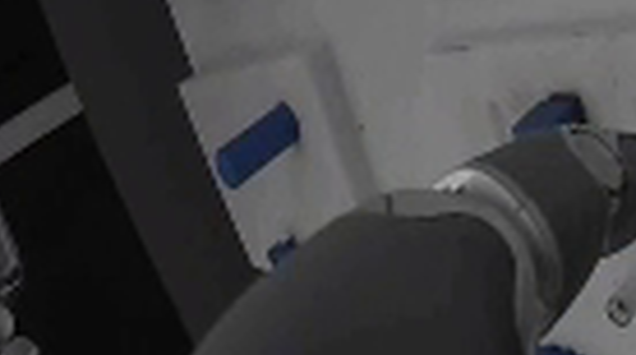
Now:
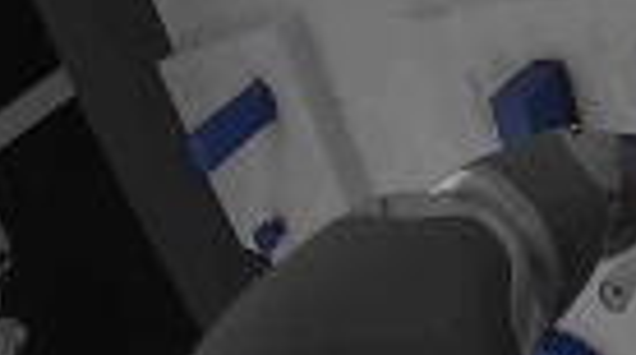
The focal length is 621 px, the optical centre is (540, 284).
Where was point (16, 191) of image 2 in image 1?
[25, 210]
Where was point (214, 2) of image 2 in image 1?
[240, 28]
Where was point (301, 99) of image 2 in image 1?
[325, 123]
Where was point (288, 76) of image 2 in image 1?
[312, 101]
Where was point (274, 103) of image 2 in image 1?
[297, 127]
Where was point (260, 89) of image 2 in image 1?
[284, 113]
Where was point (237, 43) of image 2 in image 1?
[262, 69]
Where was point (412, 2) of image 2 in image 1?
[438, 37]
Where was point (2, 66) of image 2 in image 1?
[9, 82]
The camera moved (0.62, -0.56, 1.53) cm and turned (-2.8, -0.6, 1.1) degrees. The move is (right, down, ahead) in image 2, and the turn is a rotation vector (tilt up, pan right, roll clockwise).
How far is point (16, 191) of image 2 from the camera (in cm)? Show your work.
In image 1: (25, 210)
Lens distortion: too large to triangulate
Depth by eye: about 105.4 cm
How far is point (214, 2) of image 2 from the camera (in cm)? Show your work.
In image 1: (240, 28)
Lens distortion: too large to triangulate
Depth by eye: about 25.9 cm
